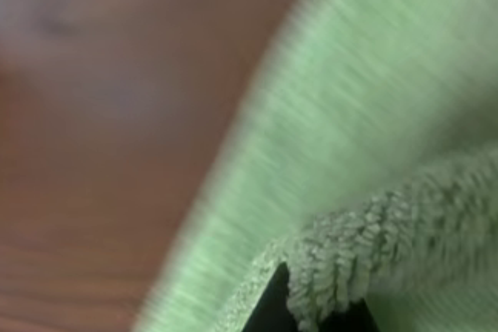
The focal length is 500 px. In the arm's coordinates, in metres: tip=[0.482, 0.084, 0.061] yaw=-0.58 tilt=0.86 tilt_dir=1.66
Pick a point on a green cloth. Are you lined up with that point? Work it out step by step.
Green cloth: pixel (495, 89)
Spot straight below the gripper: (419, 279)
Error right in the picture ≈ 0.020 m
Error up in the picture ≈ 0.053 m
Picture right, in the arm's axes = (cos(yaw), sin(yaw)) = (cos(-0.58), sin(-0.58)) = (0.836, -0.548)
Picture up, in the arm's axes = (-sin(yaw), cos(yaw)) = (0.548, 0.836)
Move = error right · picture right + error up · picture up = 0.020 · (0.836, -0.548) + 0.053 · (0.548, 0.836) = (0.046, 0.033) m
Target = tip + move = (0.482, 0.084) + (0.046, 0.033) = (0.528, 0.117) m
Length of the move = √(0.046² + 0.033²) = 0.057 m
Lined up (within 0.02 m)? 0.057 ≥ 0.02, so no
